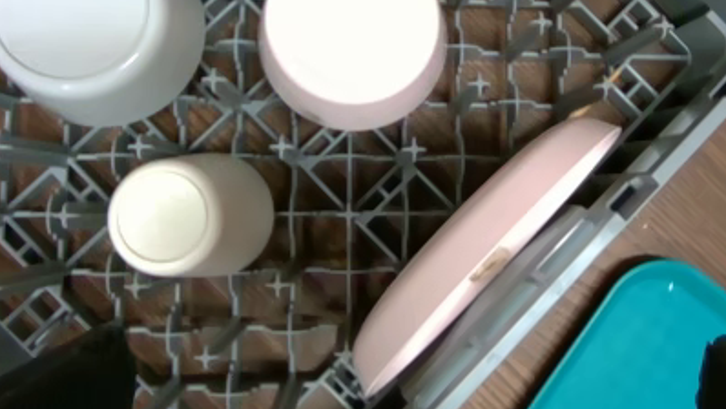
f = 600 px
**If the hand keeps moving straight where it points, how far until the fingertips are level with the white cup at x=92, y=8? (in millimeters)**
About 244 mm, forward only.

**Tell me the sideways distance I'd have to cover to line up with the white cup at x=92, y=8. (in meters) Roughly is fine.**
That's 0.17 m to the left.

